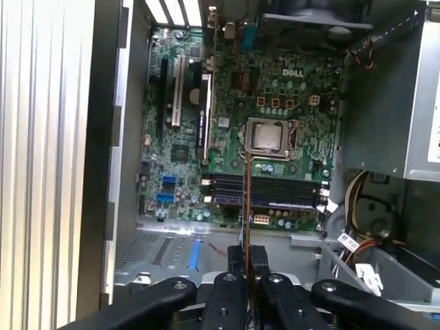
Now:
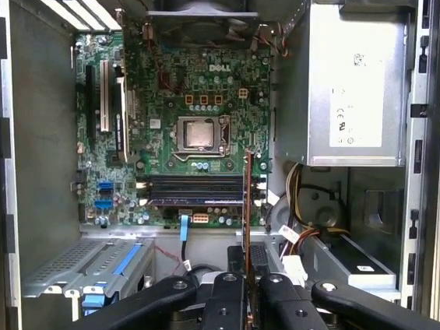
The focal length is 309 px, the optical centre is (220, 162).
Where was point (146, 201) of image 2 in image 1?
[210, 198]
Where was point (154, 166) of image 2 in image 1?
[218, 164]
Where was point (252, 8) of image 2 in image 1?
[363, 19]
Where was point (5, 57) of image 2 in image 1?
[123, 46]
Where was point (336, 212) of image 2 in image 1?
[389, 224]
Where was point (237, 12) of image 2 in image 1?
[351, 22]
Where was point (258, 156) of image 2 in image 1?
[324, 163]
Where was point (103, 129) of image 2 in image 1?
[173, 123]
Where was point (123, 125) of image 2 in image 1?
[206, 122]
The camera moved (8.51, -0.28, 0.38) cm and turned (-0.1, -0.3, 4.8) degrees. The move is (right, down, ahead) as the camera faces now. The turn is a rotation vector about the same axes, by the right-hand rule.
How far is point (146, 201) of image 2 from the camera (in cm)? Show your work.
In image 1: (210, 198)
Lens distortion: small
Corrected for the turn = (210, 198) rotated by (0.1, 0.3, -4.8) degrees = (215, 198)
Disparity in x = 215 − 146 = 69 px
Pixels from centre = 215 − 220 = -5 px
Depth = (focal length × move right − pixels from centre × move ahead) / disparity = (309 × 8.51 − (-5) × 0.38) / 69 = (2629.59 − (-1.9)) / 69 = 2631.49 / 69 = 38.1 cm
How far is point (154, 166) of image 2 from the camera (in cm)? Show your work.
In image 1: (218, 164)
Lens distortion: small
Corrected for the turn = (218, 164) rotated by (0.1, 0.3, -4.8) degrees = (220, 164)
Disparity in x = 220 − 154 = 66 px
Pixels from centre = 220 − 220 = 0 px
Depth = (focal length × move right − pixels from centre × move ahead) / disparity = (309 × 8.51 − 0 × 0.38) / 66 = (2629.59 − 0) / 66 = 2629.59 / 66 = 39.8 cm
